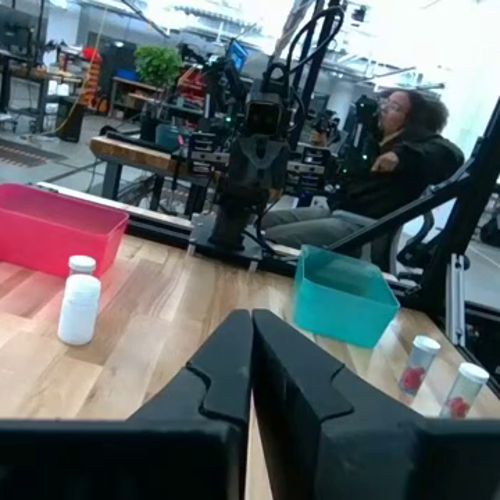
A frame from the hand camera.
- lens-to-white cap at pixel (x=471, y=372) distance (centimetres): 44.9
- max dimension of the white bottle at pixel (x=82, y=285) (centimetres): 6.8
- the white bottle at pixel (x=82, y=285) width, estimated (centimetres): 3.2
